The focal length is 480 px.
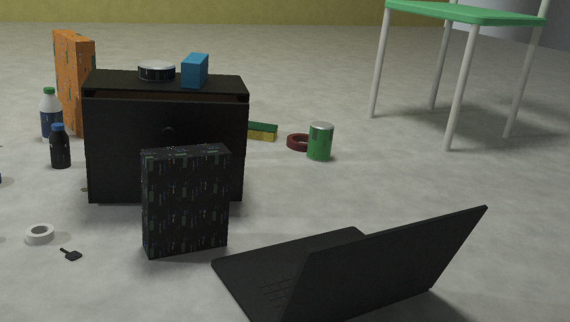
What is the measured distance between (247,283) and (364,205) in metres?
0.47

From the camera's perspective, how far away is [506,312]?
90.3 centimetres

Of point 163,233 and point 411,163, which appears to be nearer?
point 163,233

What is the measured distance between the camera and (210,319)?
80.8 centimetres

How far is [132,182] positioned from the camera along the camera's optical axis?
111.0 centimetres

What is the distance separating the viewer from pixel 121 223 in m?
1.06

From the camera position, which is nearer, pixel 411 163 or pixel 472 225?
pixel 472 225

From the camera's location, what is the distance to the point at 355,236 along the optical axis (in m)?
1.08

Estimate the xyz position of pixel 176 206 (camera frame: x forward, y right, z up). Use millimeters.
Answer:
(923, -207, -88)

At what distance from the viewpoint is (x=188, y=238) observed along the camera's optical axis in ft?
3.16

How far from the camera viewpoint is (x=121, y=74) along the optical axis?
114.1 cm

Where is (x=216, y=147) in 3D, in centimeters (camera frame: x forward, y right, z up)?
(95.3, -13.4, 2.7)

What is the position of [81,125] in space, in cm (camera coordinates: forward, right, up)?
(145.5, -61.0, 10.6)

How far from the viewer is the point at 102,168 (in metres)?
1.08

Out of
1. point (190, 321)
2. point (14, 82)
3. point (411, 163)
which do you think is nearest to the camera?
point (190, 321)

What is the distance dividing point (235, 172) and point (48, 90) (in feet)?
2.08

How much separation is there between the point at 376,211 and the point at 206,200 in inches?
18.68

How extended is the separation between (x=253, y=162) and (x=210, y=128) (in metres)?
0.40

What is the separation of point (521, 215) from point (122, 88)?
1049mm

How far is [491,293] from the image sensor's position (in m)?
0.95

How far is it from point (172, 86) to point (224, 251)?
38.6 cm

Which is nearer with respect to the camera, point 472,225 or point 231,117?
point 472,225

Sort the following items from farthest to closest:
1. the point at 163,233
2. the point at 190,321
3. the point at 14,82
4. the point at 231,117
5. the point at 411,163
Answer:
the point at 14,82
the point at 411,163
the point at 231,117
the point at 163,233
the point at 190,321
